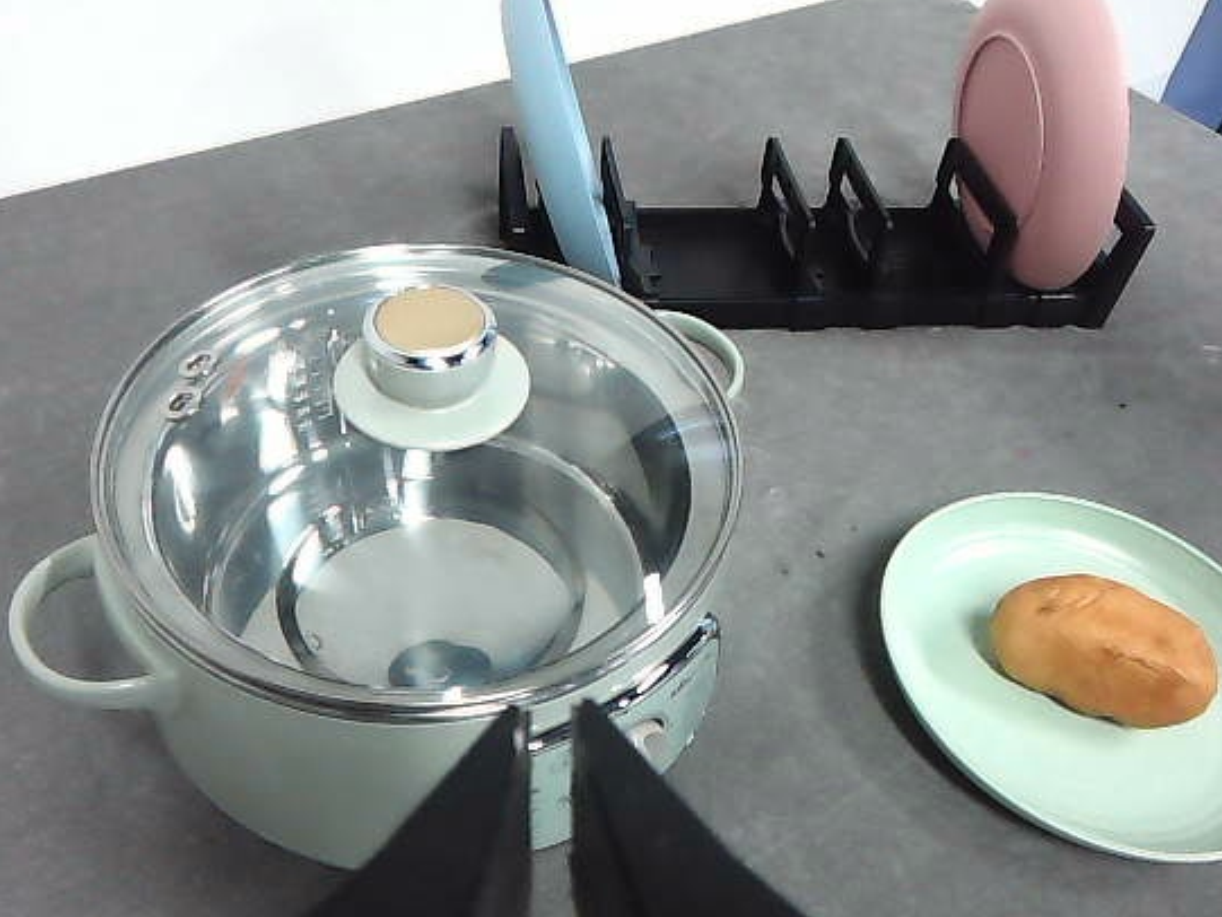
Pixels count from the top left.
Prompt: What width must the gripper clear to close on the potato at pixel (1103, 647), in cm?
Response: 6.3

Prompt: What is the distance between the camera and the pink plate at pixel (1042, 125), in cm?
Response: 60.0

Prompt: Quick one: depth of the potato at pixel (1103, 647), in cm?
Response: 46.1

